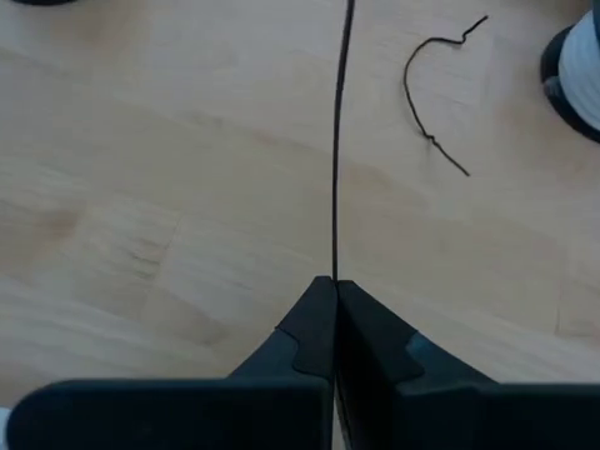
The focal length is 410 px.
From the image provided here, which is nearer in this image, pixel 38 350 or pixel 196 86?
pixel 38 350

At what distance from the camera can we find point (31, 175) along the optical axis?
159 mm

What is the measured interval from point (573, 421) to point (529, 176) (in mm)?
160

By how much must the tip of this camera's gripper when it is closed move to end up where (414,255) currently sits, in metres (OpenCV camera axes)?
(0.035, -0.007, 0.051)

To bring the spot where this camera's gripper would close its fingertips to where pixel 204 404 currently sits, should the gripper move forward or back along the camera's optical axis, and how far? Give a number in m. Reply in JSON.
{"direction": "back", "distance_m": 0.073}

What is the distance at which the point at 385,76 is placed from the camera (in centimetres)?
18.3

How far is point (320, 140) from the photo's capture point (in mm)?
172

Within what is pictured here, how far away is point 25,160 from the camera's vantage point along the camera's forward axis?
16.0 centimetres

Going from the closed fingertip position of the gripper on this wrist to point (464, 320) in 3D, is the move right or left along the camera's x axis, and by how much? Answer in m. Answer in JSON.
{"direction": "right", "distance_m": 0.053}

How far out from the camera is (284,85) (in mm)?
178

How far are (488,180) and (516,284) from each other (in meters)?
0.044

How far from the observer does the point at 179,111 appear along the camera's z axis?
0.171m

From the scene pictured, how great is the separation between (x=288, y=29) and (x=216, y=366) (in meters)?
0.148

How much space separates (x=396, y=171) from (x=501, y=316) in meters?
0.070

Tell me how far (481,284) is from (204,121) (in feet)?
0.426

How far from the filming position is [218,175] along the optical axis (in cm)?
16.4

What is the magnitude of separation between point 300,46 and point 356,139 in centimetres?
5.2

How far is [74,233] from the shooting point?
153 millimetres

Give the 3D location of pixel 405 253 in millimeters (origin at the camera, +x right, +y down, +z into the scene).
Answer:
(41, 11, 160)

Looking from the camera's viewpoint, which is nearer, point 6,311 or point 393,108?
point 6,311

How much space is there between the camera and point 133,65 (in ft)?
0.577

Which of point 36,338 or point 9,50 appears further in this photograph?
point 9,50

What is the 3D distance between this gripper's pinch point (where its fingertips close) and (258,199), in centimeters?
6.6

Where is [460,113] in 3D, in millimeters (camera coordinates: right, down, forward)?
(71, -49, 180)

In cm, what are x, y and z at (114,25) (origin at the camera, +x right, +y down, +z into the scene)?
(-8.3, -8.9, 18.1)
